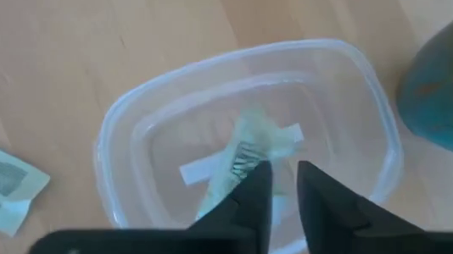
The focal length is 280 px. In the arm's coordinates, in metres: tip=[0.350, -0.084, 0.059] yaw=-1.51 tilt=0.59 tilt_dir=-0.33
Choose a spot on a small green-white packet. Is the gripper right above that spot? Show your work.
Small green-white packet: at (14, 180)
Where the gripper would land: (244, 180)
Error right in the picture ≈ -0.122 m
Error up in the picture ≈ -0.002 m
Picture right, in the arm's axes = (cos(yaw), sin(yaw)) = (cos(-1.51), sin(-1.51)) = (0.061, -0.998)
Picture up, in the arm's axes = (-sin(yaw), cos(yaw)) = (0.998, 0.061)
Move = error right × picture right + error up × picture up = -0.122 × (0.061, -0.998) + (-0.002) × (0.998, 0.061) = (-0.009, 0.122) m
Target = tip + move = (0.350, -0.084) + (-0.009, 0.122) = (0.341, 0.038) m
Distance to move = √((-0.009)² + 0.122²) = 0.122 m
Lined up (within 0.02 m)? 0.122 ≥ 0.02, so no
